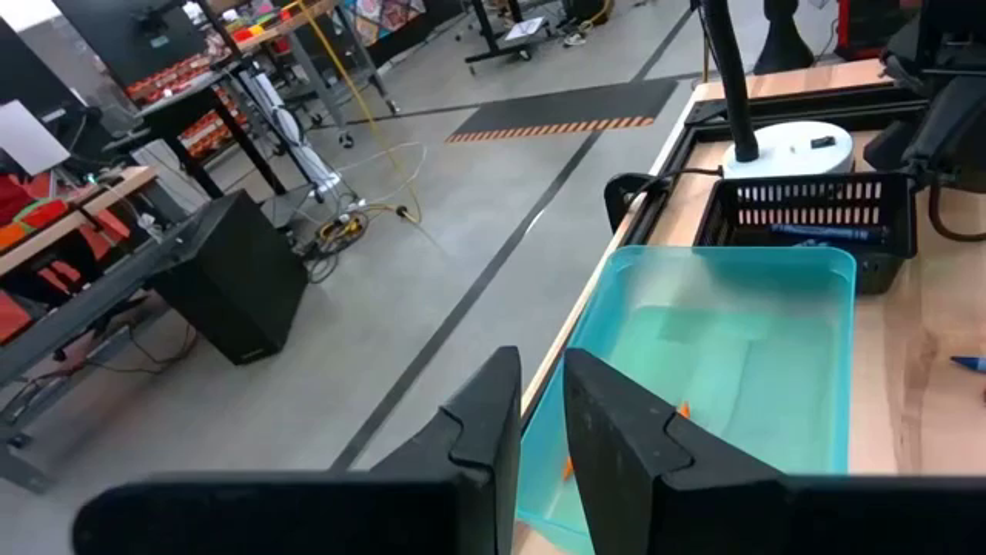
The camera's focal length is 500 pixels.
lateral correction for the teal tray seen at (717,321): right
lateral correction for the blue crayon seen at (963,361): right
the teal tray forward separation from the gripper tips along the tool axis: 303 mm
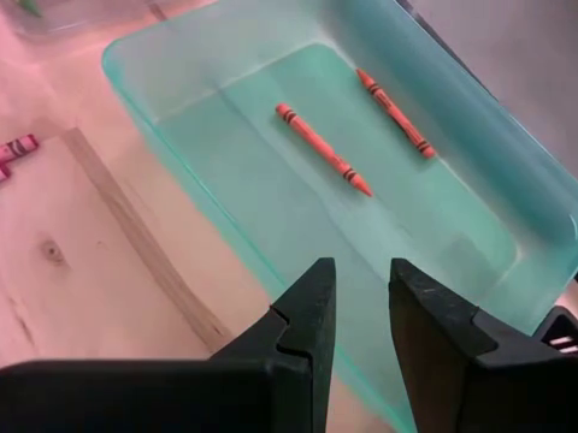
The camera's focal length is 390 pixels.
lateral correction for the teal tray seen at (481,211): right
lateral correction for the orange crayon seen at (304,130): left
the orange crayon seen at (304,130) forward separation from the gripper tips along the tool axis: 184 mm
